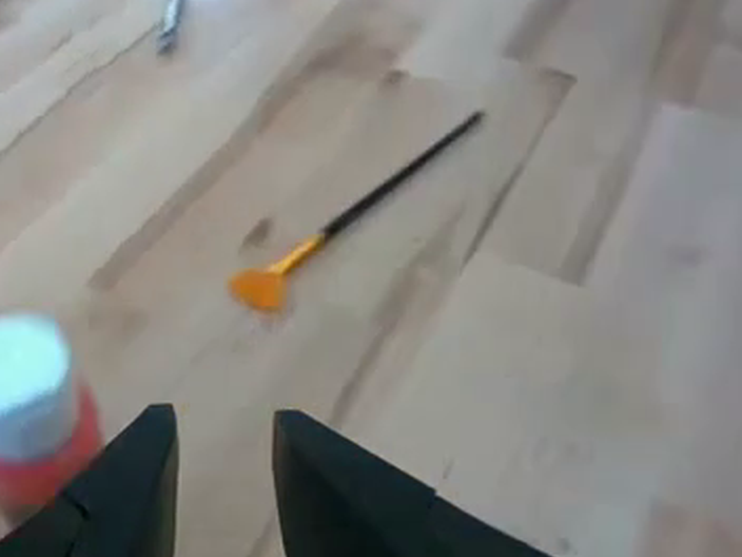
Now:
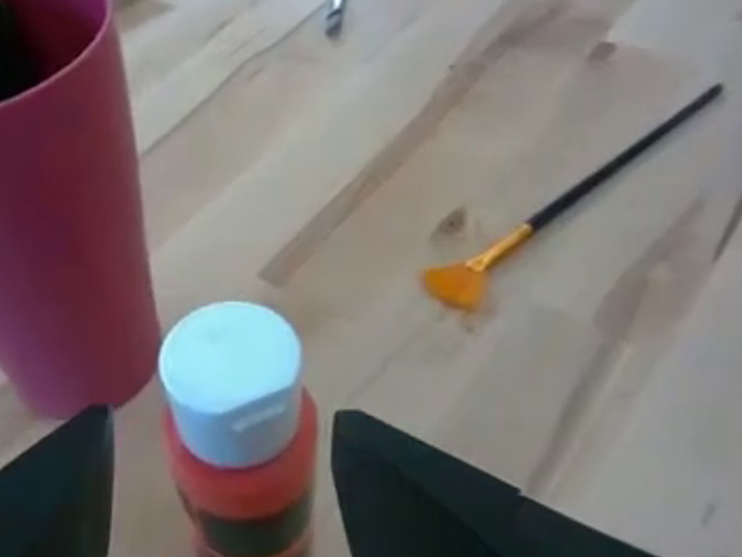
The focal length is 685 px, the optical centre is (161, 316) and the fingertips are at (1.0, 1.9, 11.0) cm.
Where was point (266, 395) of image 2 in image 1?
[37, 399]
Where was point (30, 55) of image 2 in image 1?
out of view
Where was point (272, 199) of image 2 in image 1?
[103, 211]
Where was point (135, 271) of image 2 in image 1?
out of view
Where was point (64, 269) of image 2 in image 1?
out of view
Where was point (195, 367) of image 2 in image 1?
out of view
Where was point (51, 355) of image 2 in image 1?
out of view
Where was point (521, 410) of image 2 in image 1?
[307, 396]
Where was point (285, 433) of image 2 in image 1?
[63, 430]
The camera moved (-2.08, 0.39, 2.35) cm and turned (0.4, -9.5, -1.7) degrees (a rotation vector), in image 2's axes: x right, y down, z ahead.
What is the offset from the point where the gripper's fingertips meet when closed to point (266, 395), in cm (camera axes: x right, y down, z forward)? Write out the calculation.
Match in image 1: (37, 399)
Lens distortion: small
Without the rotation = (37, 399) rotated by (-0.4, 9.5, 1.7) degrees = (149, 400)
Disparity in x = 149 - 266 = -117 px
Pixels from centre = 149 - 161 = -12 px
Depth = (focal length · move right - pixels from centre · move ahead) / disparity = (685 · (-2.08) - (-12) · 2.35) / (-117) = (-1424.8 - (-28.2)) / (-117) = -1396.6 / (-117) = 11.9 cm
Right of the camera = (x - centre x) · depth / focal length = (266 - 161) · 11.9 / 685 = 1.8 cm
Down from the camera = (y - centre y) · depth / focal length = (395 - 316) · 11.9 / 685 = 1.4 cm
Offset = (right, down, depth) - fingertips = (1.8, 1.4, 11.9) - (1.0, 1.9, 11.0) = (0.8, -0.5, 0.9) cm
Between the fingers? maybe
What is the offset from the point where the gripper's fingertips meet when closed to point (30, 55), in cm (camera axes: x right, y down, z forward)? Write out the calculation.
Match in image 1: out of view, so can't triangulate
Depth ≈ 19.5 cm
Right of the camera = (x - centre x) · depth / focal length = (30 - 161) · 19.5 / 685 = -3.7 cm
Down from the camera = (y - centre y) · depth / focal length = (55 - 316) · 19.5 / 685 = -7.4 cm
Offset = (right, down, depth) - fingertips = (-3.7, -7.4, 19.5) - (1.0, 1.9, 11.0) = (-4.7, -9.3, 8.5) cm
Between the fingers? no
